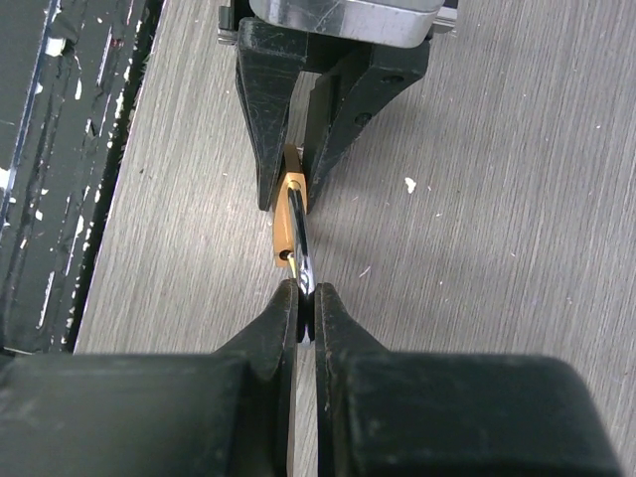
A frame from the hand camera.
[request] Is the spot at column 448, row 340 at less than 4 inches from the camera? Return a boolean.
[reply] False
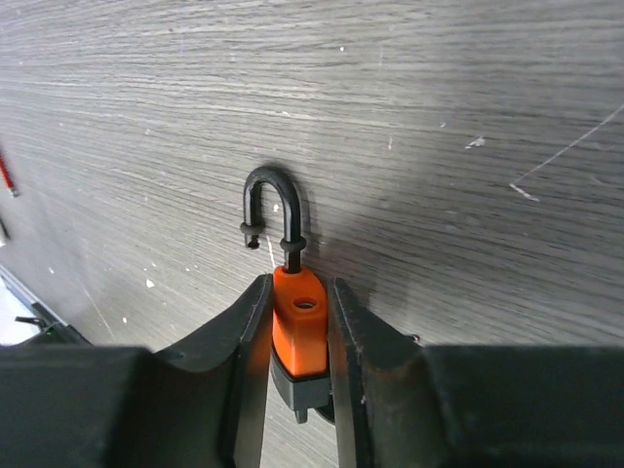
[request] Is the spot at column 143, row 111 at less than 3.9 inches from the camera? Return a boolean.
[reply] False
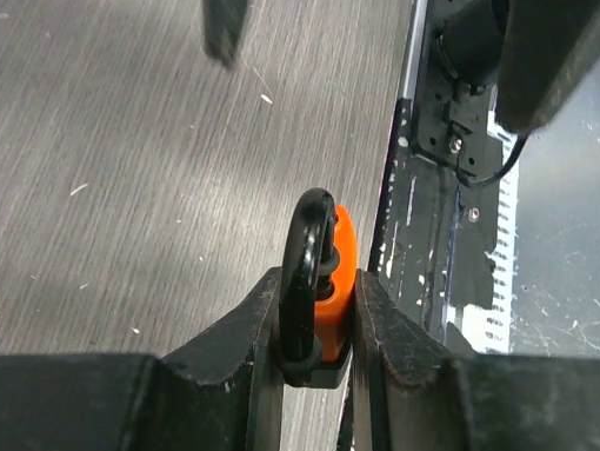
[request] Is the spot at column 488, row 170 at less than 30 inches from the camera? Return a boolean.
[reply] True
